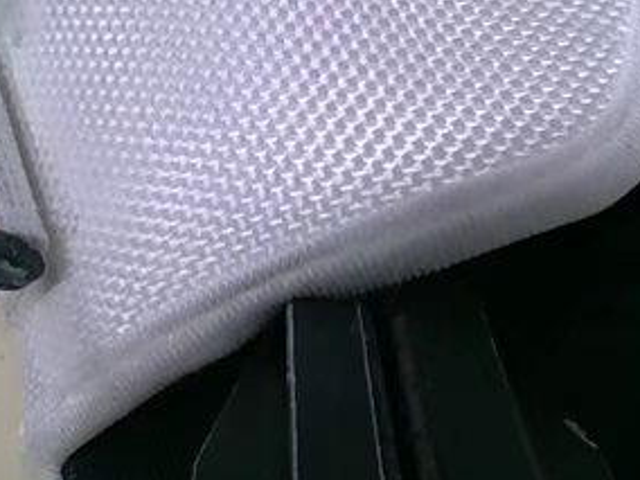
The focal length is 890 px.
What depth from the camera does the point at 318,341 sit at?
7.4 cm

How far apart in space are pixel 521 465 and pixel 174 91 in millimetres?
48

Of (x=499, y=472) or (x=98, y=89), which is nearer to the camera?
(x=499, y=472)

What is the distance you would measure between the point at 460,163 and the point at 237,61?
0.96 inches

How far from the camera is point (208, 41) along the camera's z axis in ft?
0.28

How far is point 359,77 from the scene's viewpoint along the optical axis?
79mm

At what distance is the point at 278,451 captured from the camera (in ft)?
0.22

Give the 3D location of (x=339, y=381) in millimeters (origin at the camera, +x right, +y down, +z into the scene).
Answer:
(1, 11, 70)

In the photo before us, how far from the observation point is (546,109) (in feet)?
0.25

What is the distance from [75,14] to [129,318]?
1.39 inches

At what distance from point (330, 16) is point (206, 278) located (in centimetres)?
2.7

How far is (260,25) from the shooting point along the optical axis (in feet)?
0.28

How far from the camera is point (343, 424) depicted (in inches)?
2.58

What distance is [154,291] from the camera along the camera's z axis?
0.08 meters

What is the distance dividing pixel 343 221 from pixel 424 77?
15mm

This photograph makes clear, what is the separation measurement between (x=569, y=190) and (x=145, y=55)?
0.04m

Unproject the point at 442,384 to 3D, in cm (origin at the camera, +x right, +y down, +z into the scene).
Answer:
(1.0, 1.1, 7.0)

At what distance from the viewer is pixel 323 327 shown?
0.249ft

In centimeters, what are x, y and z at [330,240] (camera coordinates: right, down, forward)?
(0.1, 0.0, 7.5)

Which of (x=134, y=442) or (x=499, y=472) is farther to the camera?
(x=134, y=442)
